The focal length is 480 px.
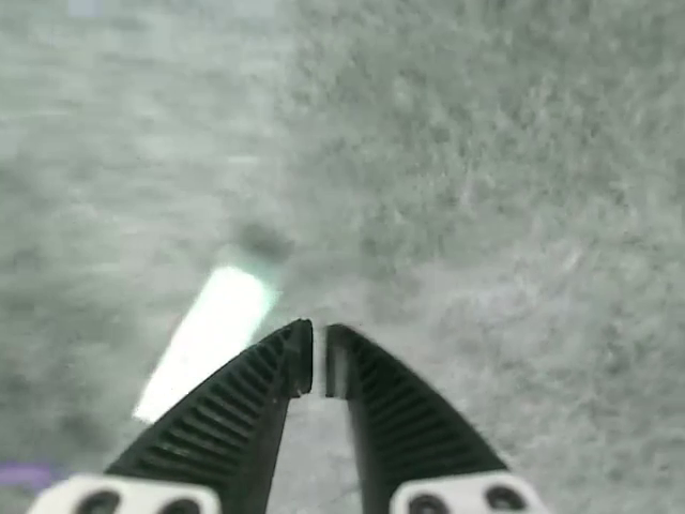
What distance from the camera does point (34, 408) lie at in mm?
161

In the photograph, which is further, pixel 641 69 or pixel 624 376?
pixel 624 376

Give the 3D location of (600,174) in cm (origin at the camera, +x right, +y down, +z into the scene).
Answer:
(6.6, -2.2, 12.9)

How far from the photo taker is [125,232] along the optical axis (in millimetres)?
138

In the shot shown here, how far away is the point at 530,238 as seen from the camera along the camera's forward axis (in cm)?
13.6

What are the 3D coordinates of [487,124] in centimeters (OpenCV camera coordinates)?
(3.5, -3.4, 12.5)

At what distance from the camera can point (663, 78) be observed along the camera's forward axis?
0.120 m

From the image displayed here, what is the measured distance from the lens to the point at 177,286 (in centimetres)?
14.3

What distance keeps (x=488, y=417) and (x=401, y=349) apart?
0.039 meters

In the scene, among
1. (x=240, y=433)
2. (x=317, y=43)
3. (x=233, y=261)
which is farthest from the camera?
(x=233, y=261)

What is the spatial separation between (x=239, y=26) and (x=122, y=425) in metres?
0.131

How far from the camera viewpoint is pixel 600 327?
0.146 metres

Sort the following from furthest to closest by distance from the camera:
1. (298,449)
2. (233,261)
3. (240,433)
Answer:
(298,449) > (233,261) > (240,433)

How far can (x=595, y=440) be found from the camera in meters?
0.162

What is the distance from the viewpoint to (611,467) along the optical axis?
16.6 cm

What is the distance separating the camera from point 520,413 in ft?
0.519

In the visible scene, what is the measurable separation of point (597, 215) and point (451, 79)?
5.5 centimetres

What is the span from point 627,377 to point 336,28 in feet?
0.441

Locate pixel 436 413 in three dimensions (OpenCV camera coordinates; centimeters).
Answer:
(1.7, 3.1, 9.7)

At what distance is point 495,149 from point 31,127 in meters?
0.122

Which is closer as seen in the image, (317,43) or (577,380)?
(317,43)

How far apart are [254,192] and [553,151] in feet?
0.265

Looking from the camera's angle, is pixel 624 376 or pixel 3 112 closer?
pixel 3 112
